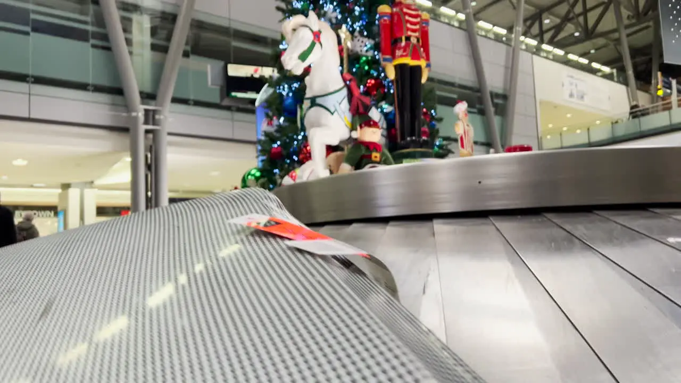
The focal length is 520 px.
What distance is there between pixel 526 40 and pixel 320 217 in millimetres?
17042

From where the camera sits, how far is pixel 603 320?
54.4 inches

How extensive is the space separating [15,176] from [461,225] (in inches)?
501

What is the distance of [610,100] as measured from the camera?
20.8 meters

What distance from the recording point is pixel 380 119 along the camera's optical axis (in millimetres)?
4902

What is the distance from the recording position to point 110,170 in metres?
11.9

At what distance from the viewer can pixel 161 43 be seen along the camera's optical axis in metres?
10.3

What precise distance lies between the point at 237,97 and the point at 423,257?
937 centimetres

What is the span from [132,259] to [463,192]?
6.32 ft

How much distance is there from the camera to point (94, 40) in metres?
9.31

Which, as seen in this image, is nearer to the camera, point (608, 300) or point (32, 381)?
point (32, 381)

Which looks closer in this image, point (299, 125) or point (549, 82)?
point (299, 125)

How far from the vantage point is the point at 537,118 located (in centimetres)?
1797

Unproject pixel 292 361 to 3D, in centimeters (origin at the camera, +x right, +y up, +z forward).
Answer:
(-4, -16, 48)

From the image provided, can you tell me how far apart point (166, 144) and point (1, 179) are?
5.63 metres

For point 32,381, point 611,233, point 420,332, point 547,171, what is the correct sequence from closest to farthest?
point 32,381 → point 420,332 → point 611,233 → point 547,171

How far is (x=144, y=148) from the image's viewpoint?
31.6ft

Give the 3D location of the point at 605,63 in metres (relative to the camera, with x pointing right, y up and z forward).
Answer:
(13.78, 6.65, 26.81)

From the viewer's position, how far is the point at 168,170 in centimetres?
1256

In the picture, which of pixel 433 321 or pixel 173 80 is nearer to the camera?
pixel 433 321

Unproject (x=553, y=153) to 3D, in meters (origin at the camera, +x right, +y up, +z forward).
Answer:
(1.01, 0.18, 2.45)

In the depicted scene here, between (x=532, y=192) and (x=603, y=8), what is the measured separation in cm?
2282

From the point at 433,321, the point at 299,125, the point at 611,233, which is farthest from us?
the point at 299,125
